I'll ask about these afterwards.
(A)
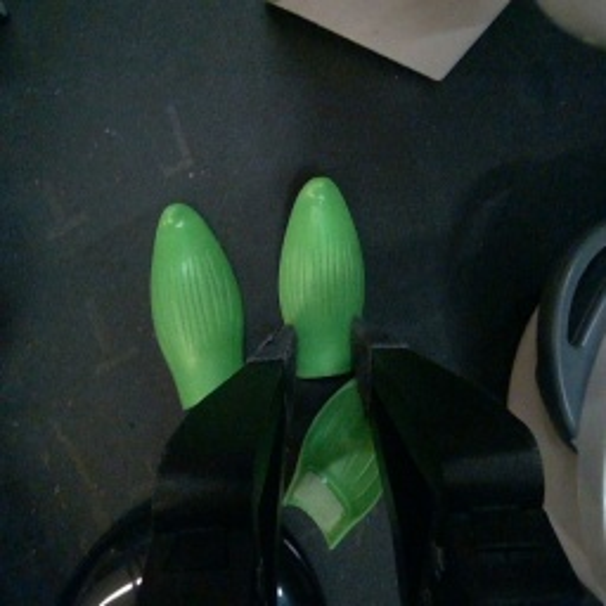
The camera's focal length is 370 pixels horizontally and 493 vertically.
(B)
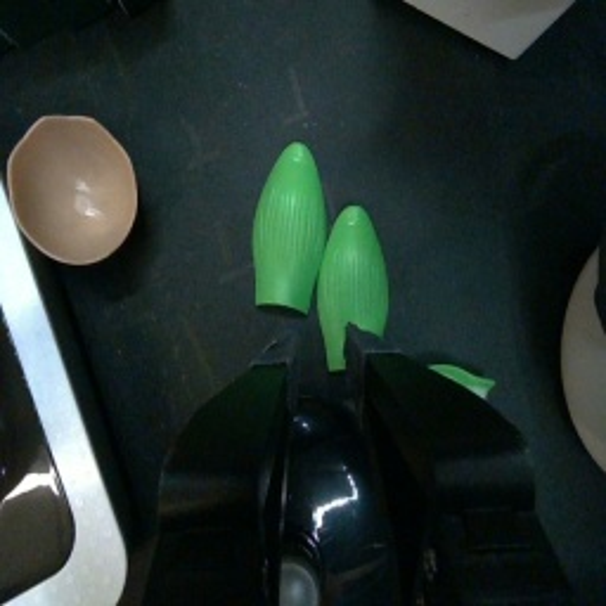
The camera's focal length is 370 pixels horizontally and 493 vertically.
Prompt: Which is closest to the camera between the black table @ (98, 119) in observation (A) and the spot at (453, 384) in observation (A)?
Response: The spot at (453, 384) in observation (A).

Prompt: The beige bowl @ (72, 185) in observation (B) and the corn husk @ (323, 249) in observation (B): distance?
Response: 11.1 cm.

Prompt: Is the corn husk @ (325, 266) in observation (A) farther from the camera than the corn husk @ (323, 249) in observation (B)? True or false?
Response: False.

